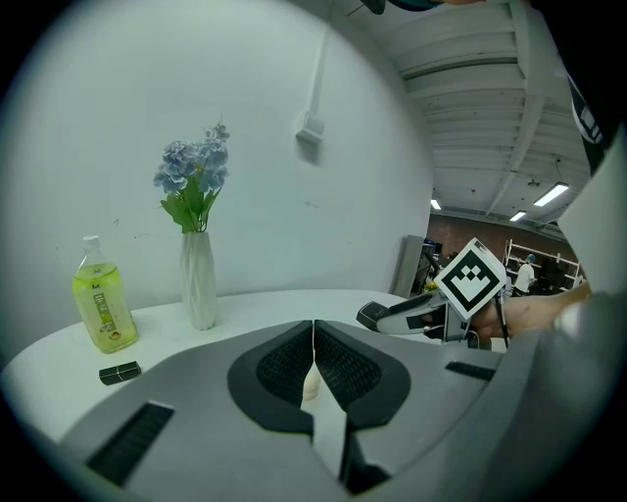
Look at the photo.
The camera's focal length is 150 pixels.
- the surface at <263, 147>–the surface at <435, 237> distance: 231.5 inches
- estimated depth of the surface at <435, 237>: 167.9 inches
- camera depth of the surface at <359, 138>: 23.9 inches
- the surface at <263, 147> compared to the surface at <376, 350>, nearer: the surface at <376, 350>
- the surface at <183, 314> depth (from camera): 11.1 inches
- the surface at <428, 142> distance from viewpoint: 51.1 inches
